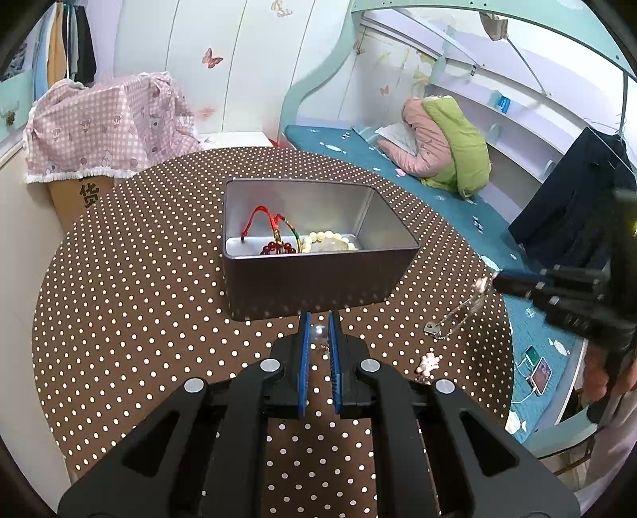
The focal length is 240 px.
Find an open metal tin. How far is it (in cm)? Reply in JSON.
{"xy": [319, 279], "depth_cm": 16.6}
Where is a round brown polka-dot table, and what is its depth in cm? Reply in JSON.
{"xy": [139, 299], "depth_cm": 16.3}
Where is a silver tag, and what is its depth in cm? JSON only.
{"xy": [431, 329], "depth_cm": 20.9}
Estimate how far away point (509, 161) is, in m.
1.135
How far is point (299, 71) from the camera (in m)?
1.218
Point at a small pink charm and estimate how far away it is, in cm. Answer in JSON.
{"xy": [428, 365], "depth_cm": 17.2}
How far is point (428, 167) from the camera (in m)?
1.190
